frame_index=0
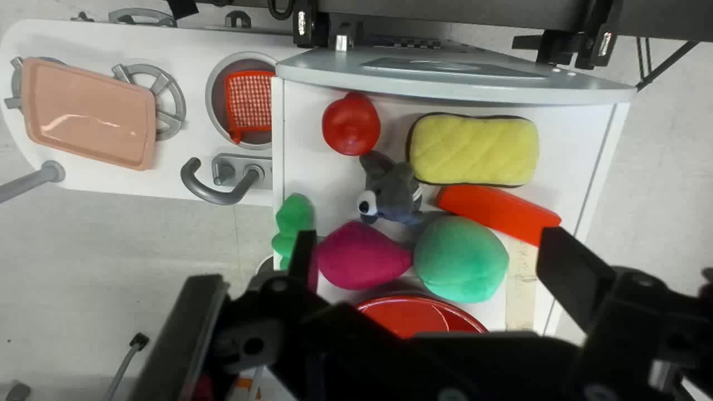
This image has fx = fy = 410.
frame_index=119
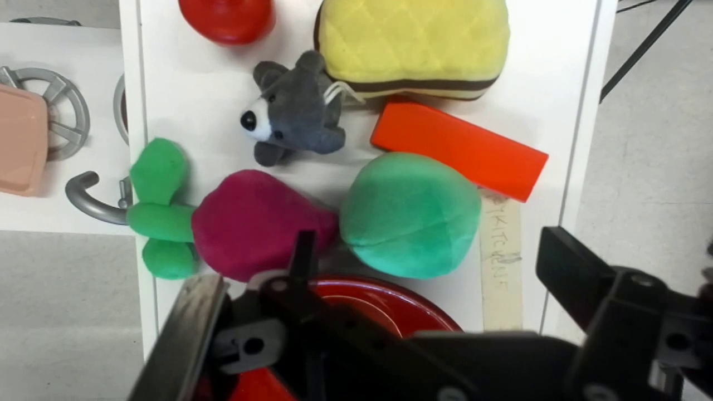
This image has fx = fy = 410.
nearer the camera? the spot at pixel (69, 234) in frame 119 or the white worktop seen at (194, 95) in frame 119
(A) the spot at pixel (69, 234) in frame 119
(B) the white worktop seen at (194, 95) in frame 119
(B) the white worktop seen at (194, 95) in frame 119
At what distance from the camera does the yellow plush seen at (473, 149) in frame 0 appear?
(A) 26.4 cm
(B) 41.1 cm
(A) 26.4 cm
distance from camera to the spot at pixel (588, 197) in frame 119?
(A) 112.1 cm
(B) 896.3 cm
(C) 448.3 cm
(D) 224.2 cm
(A) 112.1 cm
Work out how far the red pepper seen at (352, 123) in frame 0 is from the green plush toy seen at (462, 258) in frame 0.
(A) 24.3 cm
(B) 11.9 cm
(B) 11.9 cm
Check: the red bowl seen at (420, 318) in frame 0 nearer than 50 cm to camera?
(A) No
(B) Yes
(B) Yes
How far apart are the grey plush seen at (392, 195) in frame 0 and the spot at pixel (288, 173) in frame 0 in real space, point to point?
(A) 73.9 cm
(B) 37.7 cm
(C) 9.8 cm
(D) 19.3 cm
(C) 9.8 cm
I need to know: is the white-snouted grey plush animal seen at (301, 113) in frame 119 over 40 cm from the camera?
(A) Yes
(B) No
(B) No
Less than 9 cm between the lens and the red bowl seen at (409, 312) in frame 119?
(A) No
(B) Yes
(A) No
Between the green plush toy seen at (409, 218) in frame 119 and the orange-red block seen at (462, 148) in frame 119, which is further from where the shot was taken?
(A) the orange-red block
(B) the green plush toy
(A) the orange-red block
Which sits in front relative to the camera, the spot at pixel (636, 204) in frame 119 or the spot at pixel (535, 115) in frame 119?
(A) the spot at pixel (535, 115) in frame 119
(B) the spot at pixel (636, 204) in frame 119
(A) the spot at pixel (535, 115) in frame 119
